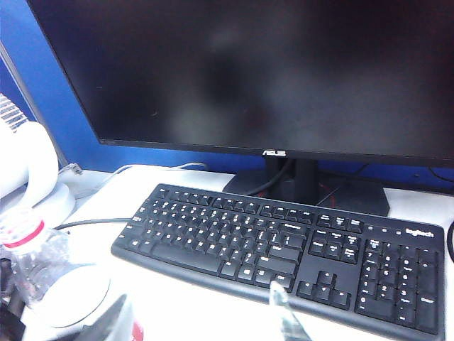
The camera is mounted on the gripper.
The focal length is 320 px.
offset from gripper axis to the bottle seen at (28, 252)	16 cm to the left, 11 cm down
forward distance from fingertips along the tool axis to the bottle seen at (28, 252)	12 cm
